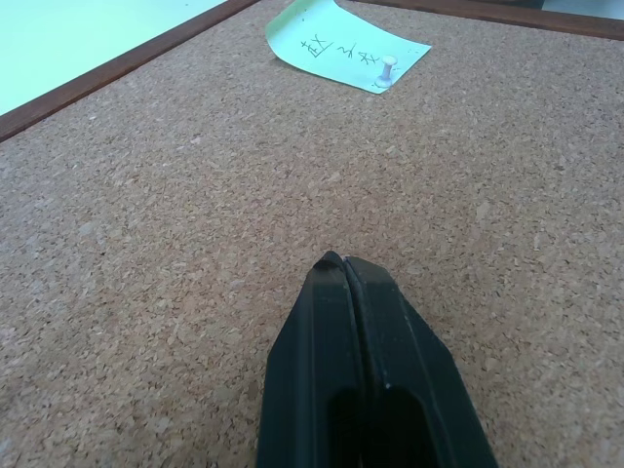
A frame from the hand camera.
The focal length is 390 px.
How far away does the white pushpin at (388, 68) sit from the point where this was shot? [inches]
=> roughly 6.8 inches
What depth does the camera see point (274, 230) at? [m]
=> roughly 0.121 metres
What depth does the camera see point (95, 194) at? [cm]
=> roughly 13.9 centimetres
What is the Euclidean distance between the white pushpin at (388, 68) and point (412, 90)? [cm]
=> roughly 1.6 centimetres
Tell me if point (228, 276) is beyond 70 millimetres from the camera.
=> yes
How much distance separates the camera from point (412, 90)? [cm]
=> roughly 16.9 centimetres
